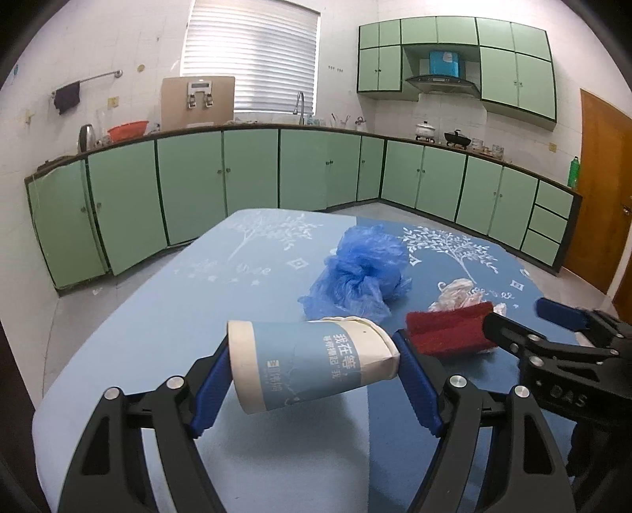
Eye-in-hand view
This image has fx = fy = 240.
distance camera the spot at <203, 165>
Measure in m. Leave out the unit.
1.279
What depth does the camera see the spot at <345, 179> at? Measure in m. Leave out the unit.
2.140
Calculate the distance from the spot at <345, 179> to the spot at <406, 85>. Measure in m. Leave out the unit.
1.402
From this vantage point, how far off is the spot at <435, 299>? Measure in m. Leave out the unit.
0.257
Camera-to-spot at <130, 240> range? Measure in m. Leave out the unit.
1.081
